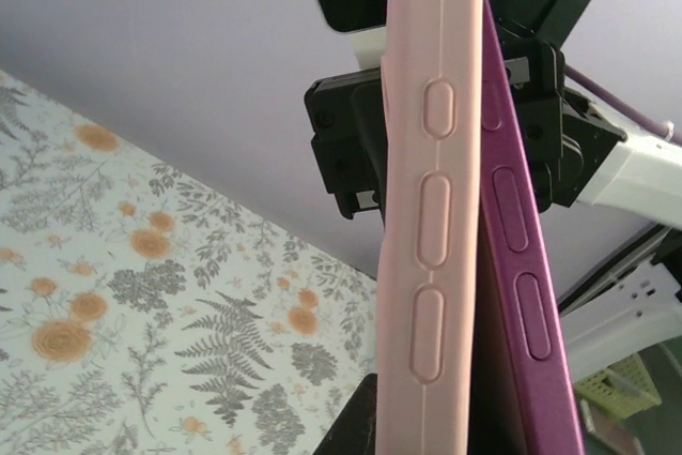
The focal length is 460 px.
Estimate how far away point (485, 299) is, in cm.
7.9
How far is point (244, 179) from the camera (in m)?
0.676
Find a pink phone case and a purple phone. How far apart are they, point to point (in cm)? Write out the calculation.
Pink phone case: pixel (432, 58), depth ≈ 6.3 cm
Purple phone: pixel (520, 381), depth ≈ 7.1 cm
Gap across the image ≈ 4.9 cm
Depth gap = 7.1 − 6.3 = 0.8 cm
Straight-line distance = √(gap across the image² + depth gap²) = √(4.9² + 0.8²) = 5.0 cm
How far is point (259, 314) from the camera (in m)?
0.544
